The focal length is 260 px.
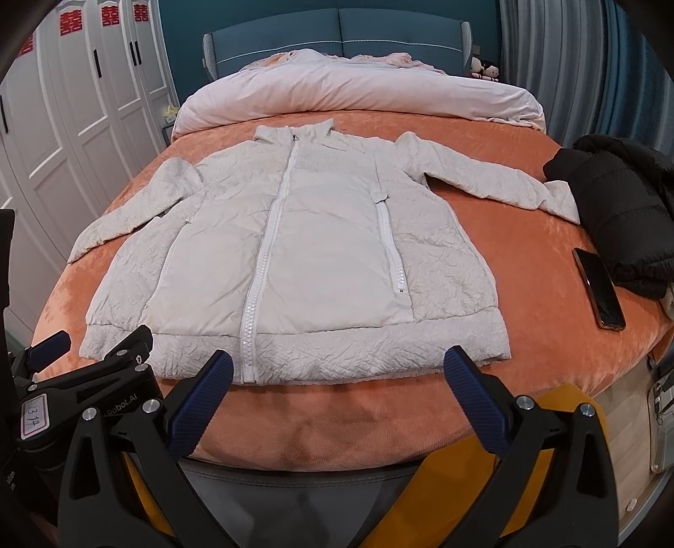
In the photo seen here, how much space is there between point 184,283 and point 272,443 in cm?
20.4

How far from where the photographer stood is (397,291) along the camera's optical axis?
25.0 centimetres

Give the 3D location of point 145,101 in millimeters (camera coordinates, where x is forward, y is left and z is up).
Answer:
(1162, 1383, 1251)

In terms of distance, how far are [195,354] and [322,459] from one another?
0.508 feet

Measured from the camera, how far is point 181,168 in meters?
0.507

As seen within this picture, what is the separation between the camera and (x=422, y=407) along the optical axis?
21.1 cm

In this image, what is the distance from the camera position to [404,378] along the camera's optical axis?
23.2 cm

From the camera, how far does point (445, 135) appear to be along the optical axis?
63.7cm

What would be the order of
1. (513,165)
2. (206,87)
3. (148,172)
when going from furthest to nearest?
(206,87) → (148,172) → (513,165)

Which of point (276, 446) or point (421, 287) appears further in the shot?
point (421, 287)

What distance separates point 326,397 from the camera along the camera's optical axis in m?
0.226

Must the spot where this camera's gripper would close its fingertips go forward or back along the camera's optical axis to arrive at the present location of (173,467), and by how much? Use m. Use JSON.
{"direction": "back", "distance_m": 0.087}

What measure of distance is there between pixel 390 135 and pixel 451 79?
0.513 metres

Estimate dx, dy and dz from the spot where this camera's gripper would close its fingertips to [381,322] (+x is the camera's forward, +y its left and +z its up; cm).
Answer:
(10.0, -3.8, -0.7)

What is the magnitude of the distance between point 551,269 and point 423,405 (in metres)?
0.287

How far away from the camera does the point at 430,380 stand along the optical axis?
226 millimetres

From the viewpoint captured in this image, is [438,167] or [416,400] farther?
[438,167]

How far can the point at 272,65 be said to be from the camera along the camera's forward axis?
1143 millimetres

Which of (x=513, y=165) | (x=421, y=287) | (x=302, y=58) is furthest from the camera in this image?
(x=302, y=58)

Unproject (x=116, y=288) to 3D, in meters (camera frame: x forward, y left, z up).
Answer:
(0.277, 0.321, -0.021)

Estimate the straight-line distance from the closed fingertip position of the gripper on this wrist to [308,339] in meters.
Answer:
0.097

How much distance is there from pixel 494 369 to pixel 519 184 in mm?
417

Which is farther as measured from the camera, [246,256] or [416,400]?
[246,256]

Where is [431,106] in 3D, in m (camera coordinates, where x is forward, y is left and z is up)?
(0.777, -0.351, 0.627)

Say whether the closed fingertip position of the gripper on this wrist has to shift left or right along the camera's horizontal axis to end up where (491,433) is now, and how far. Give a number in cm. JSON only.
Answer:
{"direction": "right", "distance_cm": 5.1}

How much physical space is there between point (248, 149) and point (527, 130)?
110.8cm

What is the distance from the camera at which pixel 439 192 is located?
0.422 meters
